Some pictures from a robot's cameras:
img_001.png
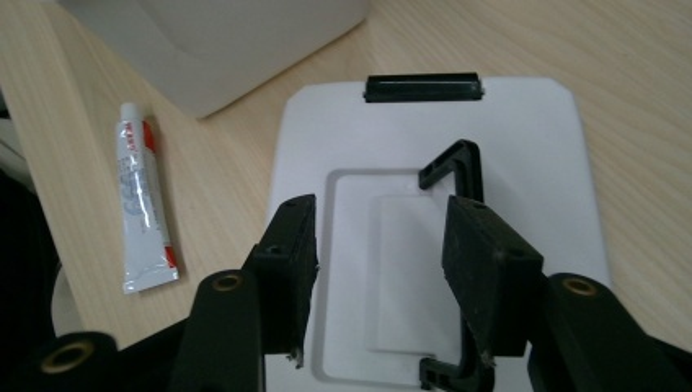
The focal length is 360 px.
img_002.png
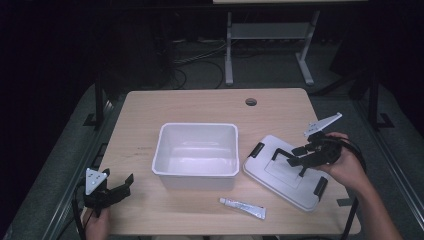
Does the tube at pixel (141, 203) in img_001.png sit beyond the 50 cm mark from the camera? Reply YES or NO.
NO.
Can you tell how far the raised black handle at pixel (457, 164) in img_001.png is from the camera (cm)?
15.2
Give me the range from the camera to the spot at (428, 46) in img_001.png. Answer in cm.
25.7
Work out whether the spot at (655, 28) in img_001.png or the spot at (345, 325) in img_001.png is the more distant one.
spot at (655, 28) in img_001.png
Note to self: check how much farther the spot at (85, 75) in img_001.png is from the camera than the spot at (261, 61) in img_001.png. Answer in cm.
5.6
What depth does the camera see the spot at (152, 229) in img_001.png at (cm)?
22.6
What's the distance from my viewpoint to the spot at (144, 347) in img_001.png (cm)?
6.3
